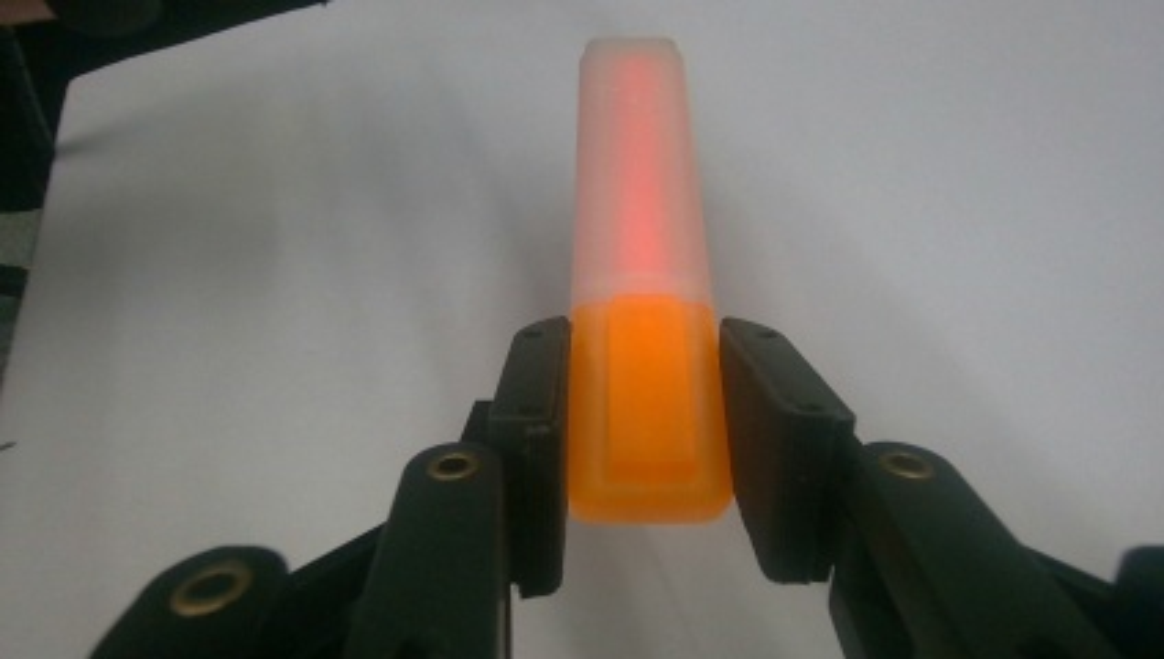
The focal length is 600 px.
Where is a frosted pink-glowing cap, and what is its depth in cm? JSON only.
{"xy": [638, 207], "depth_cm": 10.0}
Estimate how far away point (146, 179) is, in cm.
23.7
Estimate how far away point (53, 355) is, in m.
0.191
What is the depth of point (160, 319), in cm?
19.5
